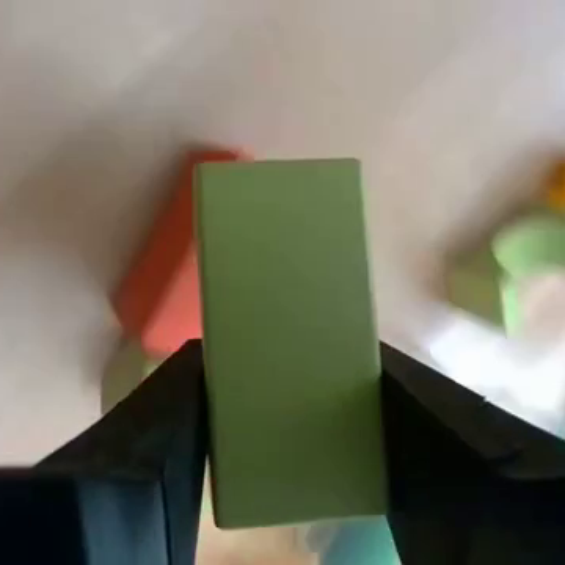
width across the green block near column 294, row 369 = 2.9 centimetres
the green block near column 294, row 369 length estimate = 5.9 centimetres
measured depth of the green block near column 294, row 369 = 8.5 centimetres
